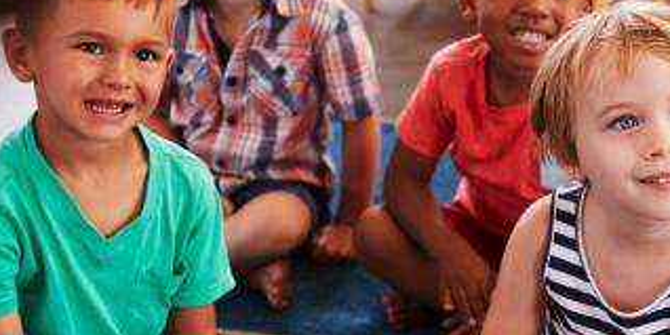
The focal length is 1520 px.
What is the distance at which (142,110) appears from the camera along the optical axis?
1652 mm

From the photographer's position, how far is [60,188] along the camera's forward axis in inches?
63.4

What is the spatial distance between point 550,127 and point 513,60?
1.53 feet

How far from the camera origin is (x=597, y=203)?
5.21 ft

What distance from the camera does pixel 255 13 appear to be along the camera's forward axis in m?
2.30

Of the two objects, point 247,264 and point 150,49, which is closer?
point 150,49

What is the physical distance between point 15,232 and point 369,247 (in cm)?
70

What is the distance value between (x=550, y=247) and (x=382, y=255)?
590 mm

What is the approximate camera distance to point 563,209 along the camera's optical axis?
5.31 feet

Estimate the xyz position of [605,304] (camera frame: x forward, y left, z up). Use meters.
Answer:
(1.55, -0.28, -0.14)

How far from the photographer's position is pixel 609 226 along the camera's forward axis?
1570mm

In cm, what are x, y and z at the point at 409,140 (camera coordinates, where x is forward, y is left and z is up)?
(216, -11, 4)

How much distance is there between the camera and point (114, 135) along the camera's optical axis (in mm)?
1626

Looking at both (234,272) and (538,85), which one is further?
(234,272)

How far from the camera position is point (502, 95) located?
212cm

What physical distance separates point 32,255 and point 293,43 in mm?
784

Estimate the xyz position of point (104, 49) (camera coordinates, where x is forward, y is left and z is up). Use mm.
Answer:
(1648, 246, 126)

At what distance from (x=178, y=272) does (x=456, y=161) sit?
1.92 ft

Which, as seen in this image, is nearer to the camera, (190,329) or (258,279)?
(190,329)

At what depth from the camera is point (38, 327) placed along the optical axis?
166 cm

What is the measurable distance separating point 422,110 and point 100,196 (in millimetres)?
642
